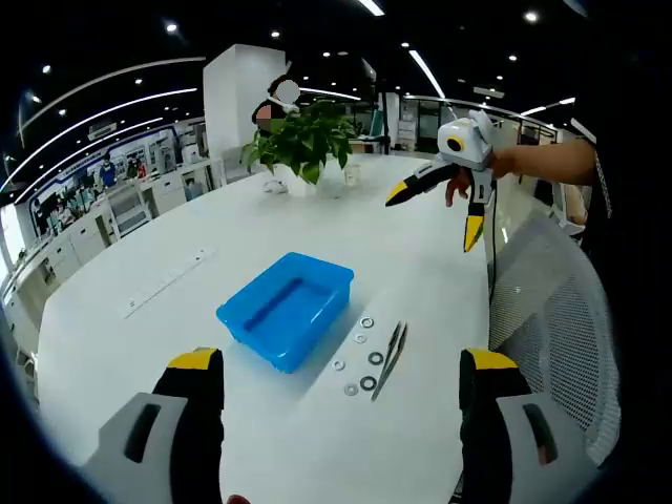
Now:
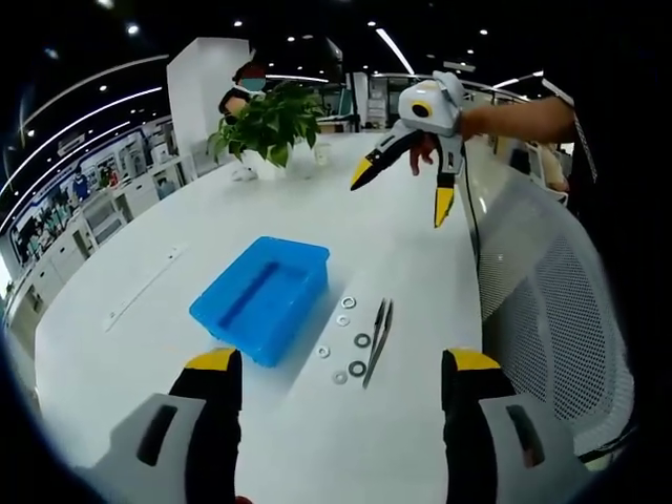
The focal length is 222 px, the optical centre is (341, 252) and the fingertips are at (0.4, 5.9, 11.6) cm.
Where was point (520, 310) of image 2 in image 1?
[525, 343]
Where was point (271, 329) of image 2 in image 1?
[295, 339]
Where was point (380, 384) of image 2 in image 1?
[390, 398]
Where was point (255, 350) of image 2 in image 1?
[276, 356]
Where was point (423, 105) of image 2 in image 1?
[457, 140]
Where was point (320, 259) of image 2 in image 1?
[345, 280]
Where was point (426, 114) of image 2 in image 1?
[459, 149]
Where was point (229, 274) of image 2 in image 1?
[257, 284]
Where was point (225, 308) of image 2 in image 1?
[250, 314]
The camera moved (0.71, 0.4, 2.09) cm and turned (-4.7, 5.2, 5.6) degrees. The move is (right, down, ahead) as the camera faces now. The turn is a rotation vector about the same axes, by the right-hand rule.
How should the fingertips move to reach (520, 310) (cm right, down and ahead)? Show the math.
In image 1: (525, 343)
Lens distortion: too large to triangulate
Depth ≈ 22.4 cm
Right of the camera ≈ 24.6 cm
Down from the camera ≈ 7.9 cm
From the fingertips = (right, down, depth) - fingertips = (24.6, 7.9, 22.4) - (0.4, 5.9, 11.6) = (24.2, 2.0, 10.8) cm
Between the fingers? no
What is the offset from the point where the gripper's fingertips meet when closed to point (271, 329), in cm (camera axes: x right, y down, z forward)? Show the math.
In image 1: (295, 339)
Lens distortion: too large to triangulate
Depth ≈ 19.7 cm
Right of the camera ≈ -6.7 cm
Down from the camera ≈ 7.3 cm
From the fingertips = (right, down, depth) - fingertips = (-6.7, 7.3, 19.7) - (0.4, 5.9, 11.6) = (-7.1, 1.4, 8.1) cm
Between the fingers? no
